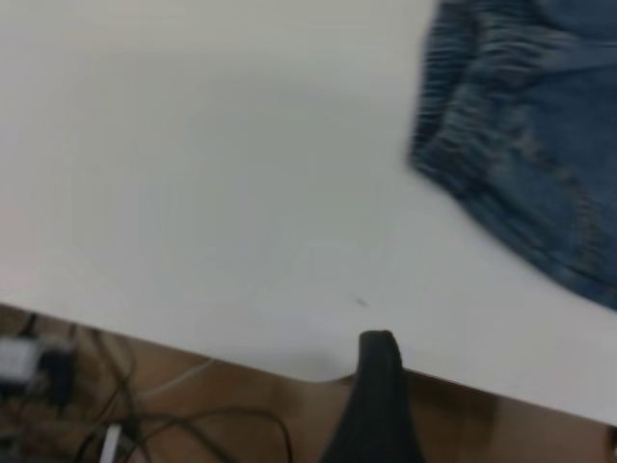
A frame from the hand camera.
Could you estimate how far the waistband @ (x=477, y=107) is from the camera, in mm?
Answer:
Roughly 389 mm from the viewpoint.
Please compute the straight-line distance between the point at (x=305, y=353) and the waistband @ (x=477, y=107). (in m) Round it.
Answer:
About 0.19 m.
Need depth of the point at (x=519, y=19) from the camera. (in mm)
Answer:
Approximately 395 mm.
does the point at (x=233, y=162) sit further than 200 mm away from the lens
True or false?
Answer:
true
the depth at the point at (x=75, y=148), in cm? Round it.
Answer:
Approximately 39 cm.
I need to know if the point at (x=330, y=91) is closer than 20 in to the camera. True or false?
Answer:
true
